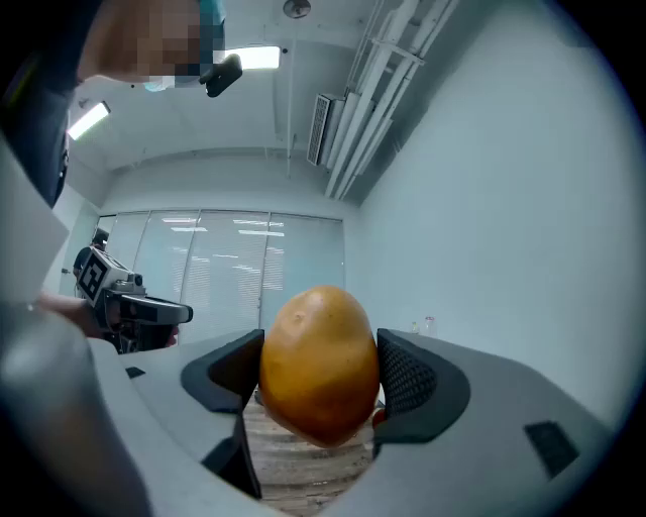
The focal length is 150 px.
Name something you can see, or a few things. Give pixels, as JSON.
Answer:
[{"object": "food", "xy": [319, 364]}]

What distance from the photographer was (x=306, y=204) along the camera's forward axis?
2.34 metres

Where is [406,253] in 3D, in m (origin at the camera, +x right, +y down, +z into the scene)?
(0.773, -0.025, 1.314)

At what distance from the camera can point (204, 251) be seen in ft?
6.08

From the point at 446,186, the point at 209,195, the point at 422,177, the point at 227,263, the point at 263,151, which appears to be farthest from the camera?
the point at 263,151

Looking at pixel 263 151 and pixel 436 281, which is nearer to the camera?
pixel 436 281

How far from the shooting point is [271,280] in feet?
6.38

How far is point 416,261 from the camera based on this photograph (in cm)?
118.4

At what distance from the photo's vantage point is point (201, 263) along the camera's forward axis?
1.80 m

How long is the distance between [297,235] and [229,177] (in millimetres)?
1642

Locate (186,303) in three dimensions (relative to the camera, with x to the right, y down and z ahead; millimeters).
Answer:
(-1853, 636, 1612)

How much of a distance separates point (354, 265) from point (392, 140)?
68.58 inches

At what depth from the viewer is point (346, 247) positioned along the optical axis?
2255 millimetres

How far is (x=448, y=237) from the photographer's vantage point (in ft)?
2.87

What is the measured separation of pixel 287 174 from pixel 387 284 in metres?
2.36

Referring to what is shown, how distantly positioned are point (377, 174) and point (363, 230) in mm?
848

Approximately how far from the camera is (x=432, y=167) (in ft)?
3.24

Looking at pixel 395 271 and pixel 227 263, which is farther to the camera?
pixel 227 263
